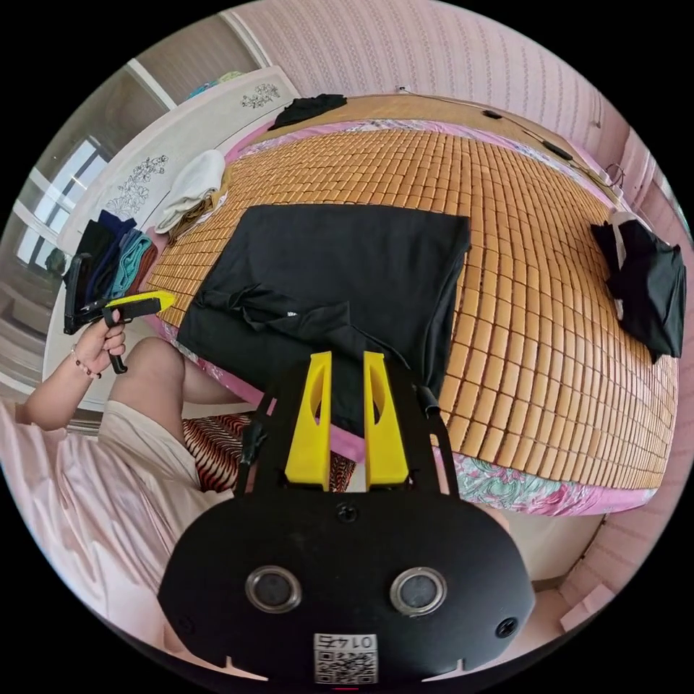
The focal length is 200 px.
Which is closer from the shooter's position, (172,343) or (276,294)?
(276,294)

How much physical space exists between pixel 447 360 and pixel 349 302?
0.175 meters

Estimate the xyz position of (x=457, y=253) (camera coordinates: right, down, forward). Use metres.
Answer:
(0.199, -0.176, 0.300)

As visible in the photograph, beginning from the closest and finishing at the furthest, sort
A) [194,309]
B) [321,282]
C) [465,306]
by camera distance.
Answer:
[465,306] → [321,282] → [194,309]

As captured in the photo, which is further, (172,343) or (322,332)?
(172,343)

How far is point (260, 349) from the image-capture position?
13.97 inches

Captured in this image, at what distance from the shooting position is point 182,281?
1.691ft

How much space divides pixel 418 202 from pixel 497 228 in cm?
18.8

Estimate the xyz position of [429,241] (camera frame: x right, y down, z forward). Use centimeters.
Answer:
(15.9, -21.2, 33.0)

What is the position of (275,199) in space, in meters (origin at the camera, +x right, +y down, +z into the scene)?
(-0.216, -0.478, 0.501)

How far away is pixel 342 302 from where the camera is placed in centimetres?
32.6

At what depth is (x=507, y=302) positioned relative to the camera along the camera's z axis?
10.63 inches

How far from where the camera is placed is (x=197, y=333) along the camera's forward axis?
41.8 centimetres

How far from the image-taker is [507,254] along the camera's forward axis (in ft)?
0.938

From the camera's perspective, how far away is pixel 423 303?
0.288 metres

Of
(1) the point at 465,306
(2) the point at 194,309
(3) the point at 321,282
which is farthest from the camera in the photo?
(2) the point at 194,309

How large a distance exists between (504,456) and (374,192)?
0.611 metres

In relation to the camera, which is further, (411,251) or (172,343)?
(172,343)

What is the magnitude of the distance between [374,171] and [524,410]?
2.205 ft

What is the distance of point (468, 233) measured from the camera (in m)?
0.309

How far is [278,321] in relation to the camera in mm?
350

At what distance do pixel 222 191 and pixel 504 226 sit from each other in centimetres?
98.7

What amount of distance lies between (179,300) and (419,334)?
2.178ft
